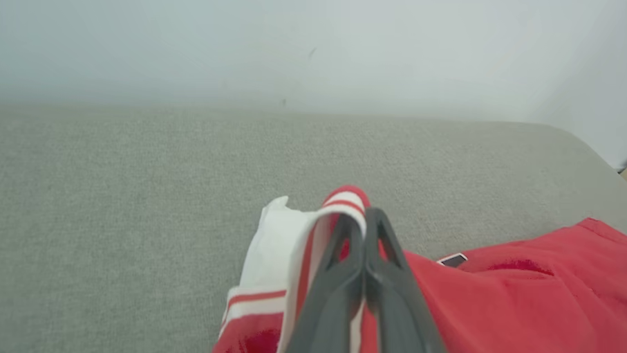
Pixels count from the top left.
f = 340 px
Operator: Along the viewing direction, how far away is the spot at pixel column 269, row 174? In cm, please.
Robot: about 31 centimeters
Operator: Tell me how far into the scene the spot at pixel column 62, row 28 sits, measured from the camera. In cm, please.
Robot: about 44 centimeters
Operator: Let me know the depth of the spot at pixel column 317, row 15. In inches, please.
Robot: about 20 inches
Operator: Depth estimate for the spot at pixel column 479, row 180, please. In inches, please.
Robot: about 15 inches
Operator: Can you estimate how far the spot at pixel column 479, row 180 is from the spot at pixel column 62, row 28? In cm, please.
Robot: about 53 centimeters
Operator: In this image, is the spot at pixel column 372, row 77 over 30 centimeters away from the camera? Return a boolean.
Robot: true
